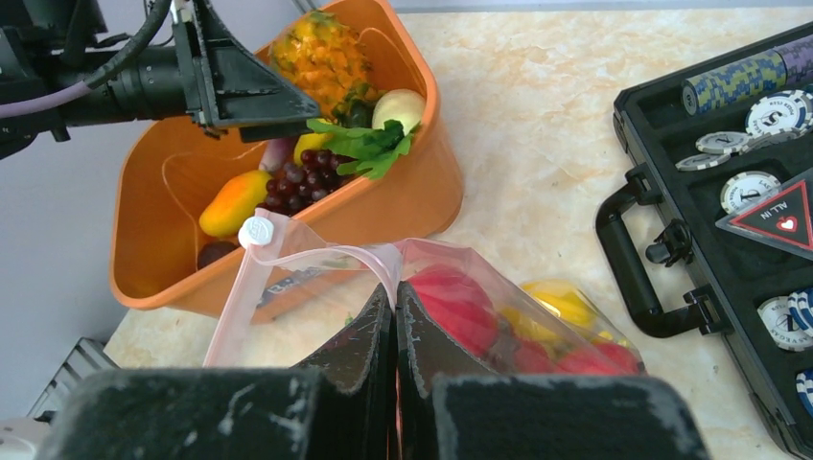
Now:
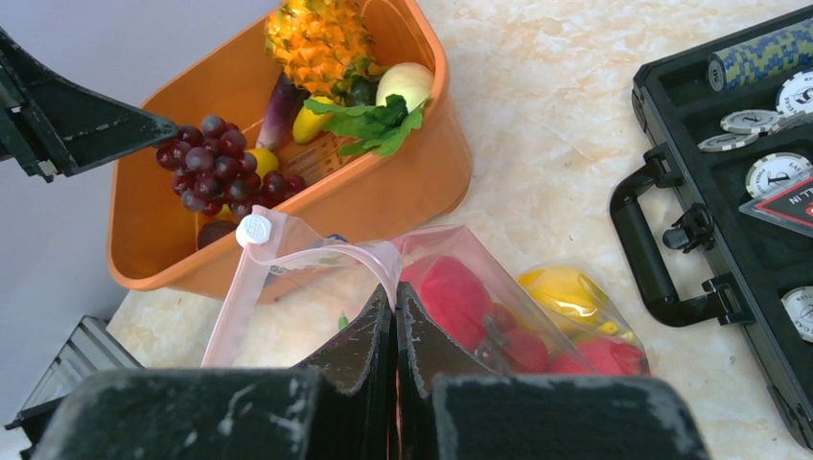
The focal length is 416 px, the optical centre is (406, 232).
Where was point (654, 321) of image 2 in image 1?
[640, 333]
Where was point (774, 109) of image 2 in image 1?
[744, 131]
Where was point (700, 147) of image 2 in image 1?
[677, 166]
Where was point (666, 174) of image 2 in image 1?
[647, 192]
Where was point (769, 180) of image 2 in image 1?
[742, 197]
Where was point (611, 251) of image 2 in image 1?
[597, 266]
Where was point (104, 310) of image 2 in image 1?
[101, 333]
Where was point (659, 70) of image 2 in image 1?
[637, 95]
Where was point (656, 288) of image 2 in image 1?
[641, 301]
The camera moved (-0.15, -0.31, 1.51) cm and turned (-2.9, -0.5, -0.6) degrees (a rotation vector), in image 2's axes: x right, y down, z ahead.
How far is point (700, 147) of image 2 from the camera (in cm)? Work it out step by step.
In image 1: (677, 166)
Lens distortion: small
Corrected for the turn = (677, 166) rotated by (2.9, 0.5, 0.6) degrees = (686, 147)
Shift in x = 686 − 700 = -14 px
Pixels from centre = 686 − 406 = 280 px
Depth = (focal length × move right − pixels from centre × move ahead) ÷ shift = (416 × (-0.15) − 280 × 1.51) ÷ (-14) = (-62.4 − 422.8) ÷ (-14) = -485.2 ÷ (-14) = 34.7 cm
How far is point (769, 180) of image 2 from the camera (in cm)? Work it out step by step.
In image 1: (742, 197)
Lens distortion: small
Corrected for the turn = (742, 197) rotated by (2.9, 0.5, 0.6) degrees = (750, 179)
Shift in x = 750 − 769 = -19 px
Pixels from centre = 750 − 406 = 344 px
Depth = (focal length × move right − pixels from centre × move ahead) ÷ shift = (416 × (-0.15) − 344 × 1.51) ÷ (-19) = (-62.4 − 519.44) ÷ (-19) = -581.84 ÷ (-19) = 30.6 cm
